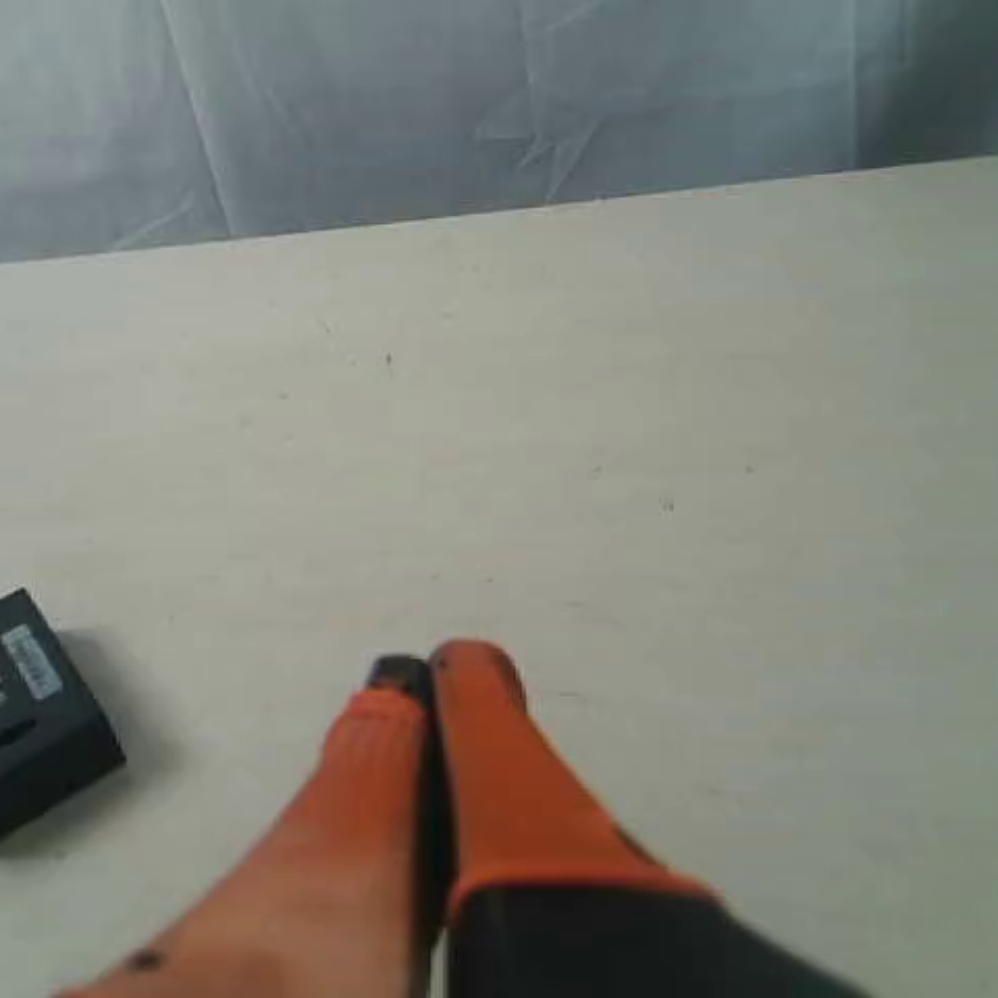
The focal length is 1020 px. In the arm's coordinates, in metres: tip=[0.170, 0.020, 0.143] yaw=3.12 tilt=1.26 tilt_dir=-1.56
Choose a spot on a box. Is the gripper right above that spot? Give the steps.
Box: pixel (1, 718)
Where the gripper would land: below the image
Error right in the image ≈ -0.150 m
Error up in the image ≈ 0.134 m
Image right, in the arm's axes = (cos(yaw), sin(yaw)) = (cos(3.12), sin(3.12)) = (-1.000, 0.022)
Image up, in the arm's axes = (-sin(yaw), cos(yaw)) = (-0.022, -1.000)
Move = error right · image right + error up · image up = -0.150 · (-1.000, 0.022) + 0.134 · (-0.022, -1.000) = (0.147, -0.137) m
New position = tip + move = (0.170, 0.020) + (0.147, -0.137) = (0.317, -0.117) m
Length of the move = √(0.147² + (-0.137)²) = 0.201 m
Lined up (within 0.02 m)? 0.201 ≥ 0.02, so no
